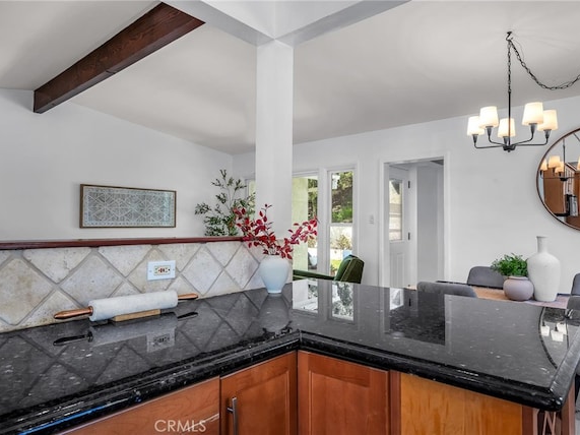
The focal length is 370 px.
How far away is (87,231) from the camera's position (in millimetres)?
4730

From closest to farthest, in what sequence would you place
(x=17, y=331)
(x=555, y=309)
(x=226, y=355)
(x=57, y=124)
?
1. (x=226, y=355)
2. (x=17, y=331)
3. (x=555, y=309)
4. (x=57, y=124)

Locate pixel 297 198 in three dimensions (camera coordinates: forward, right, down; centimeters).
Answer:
(553, 11, -28)

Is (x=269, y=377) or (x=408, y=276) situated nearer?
(x=269, y=377)

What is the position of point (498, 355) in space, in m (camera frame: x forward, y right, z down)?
(0.84, 0.47, 0.31)

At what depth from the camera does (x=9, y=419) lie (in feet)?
1.87

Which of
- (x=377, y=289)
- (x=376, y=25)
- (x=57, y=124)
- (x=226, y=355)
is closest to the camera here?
(x=226, y=355)

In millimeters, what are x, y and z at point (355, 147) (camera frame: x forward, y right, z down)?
(4852, 851, -910)

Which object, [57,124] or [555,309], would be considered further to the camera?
[57,124]

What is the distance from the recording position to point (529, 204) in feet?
11.5

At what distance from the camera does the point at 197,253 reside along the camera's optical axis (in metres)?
1.51

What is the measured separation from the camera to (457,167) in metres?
3.96

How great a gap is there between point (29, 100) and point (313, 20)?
4.17 meters

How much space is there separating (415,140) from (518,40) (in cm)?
184

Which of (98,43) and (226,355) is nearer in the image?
(226,355)

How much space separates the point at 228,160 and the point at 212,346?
5.74 metres

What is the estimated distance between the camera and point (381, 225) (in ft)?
15.0

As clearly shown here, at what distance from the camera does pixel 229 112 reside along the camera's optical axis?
14.6 ft

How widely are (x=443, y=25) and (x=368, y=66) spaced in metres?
0.74

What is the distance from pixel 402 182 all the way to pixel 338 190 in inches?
35.2

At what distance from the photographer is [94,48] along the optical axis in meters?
3.13

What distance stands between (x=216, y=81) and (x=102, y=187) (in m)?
2.30

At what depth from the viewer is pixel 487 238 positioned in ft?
12.3
